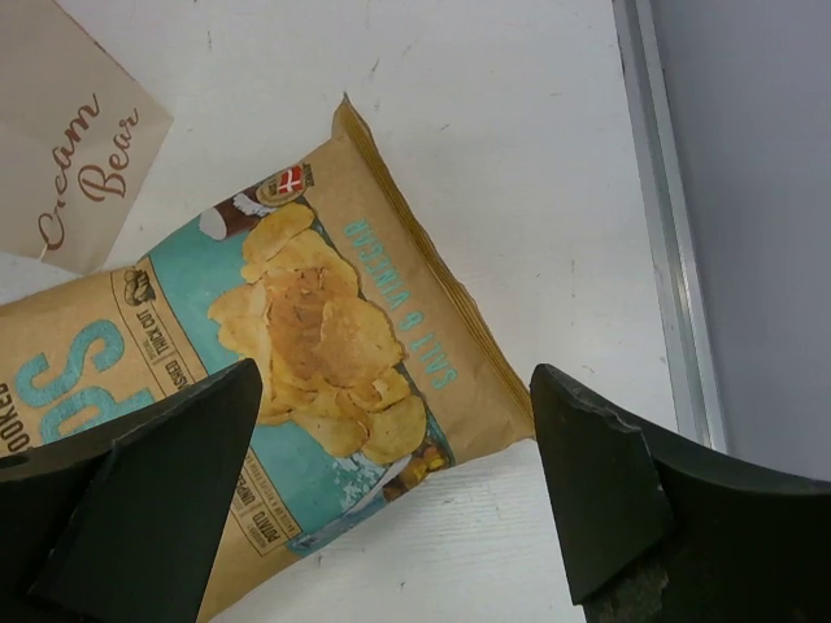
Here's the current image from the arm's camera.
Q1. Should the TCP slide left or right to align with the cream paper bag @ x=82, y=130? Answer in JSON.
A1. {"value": "left"}

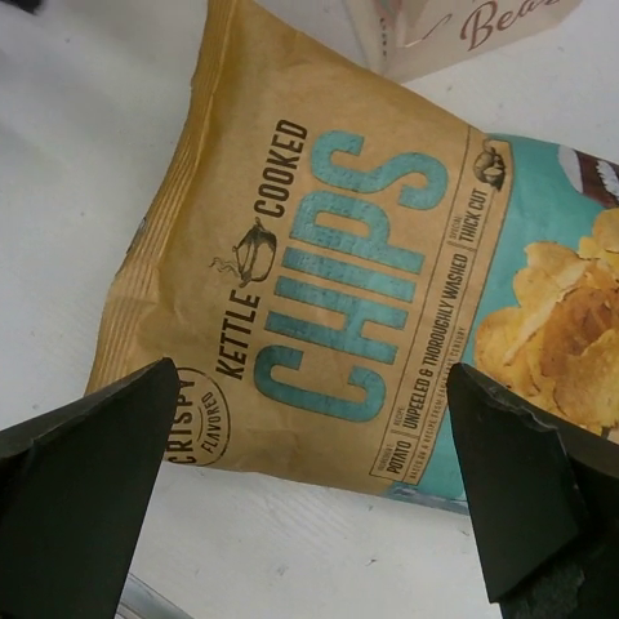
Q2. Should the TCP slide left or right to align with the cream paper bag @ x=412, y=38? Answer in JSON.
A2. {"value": "right"}

